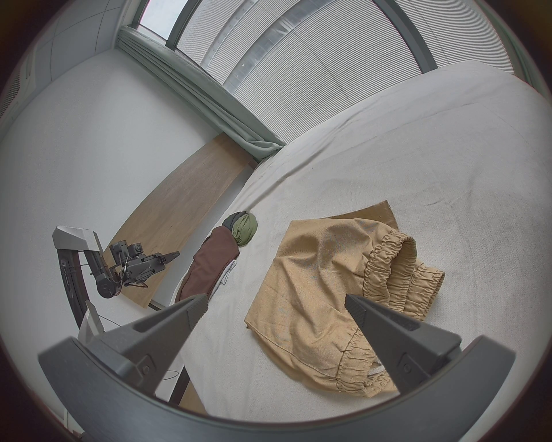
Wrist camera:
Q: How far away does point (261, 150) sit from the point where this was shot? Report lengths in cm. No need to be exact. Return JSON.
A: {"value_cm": 122}
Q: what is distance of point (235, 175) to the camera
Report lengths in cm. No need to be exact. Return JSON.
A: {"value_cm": 124}
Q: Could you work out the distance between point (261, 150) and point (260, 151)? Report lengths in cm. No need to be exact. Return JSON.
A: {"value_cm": 2}
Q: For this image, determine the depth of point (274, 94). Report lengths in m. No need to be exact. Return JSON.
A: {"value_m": 0.94}
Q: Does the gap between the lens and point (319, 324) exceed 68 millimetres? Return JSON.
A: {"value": true}
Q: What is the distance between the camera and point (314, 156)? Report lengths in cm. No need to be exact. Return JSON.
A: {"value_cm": 56}
